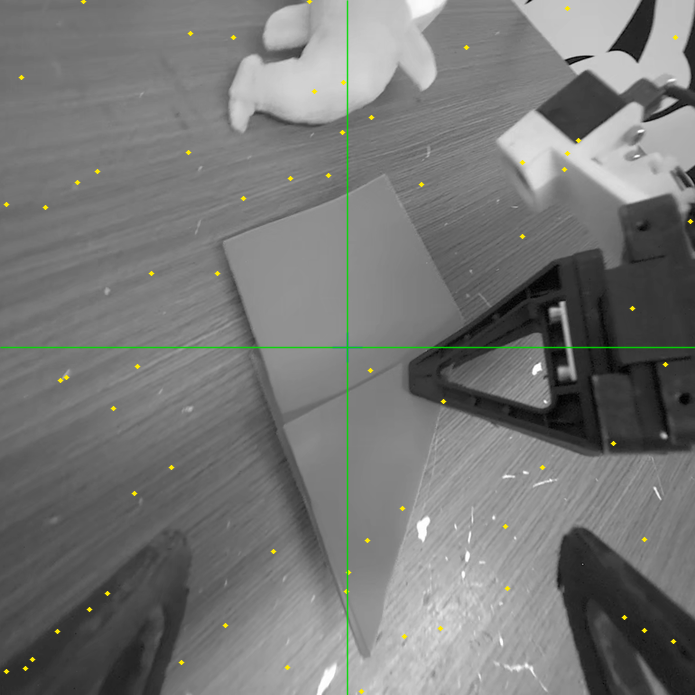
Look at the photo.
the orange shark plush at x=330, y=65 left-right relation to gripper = left
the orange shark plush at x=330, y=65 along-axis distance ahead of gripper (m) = 0.248
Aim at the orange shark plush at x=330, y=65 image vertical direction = up
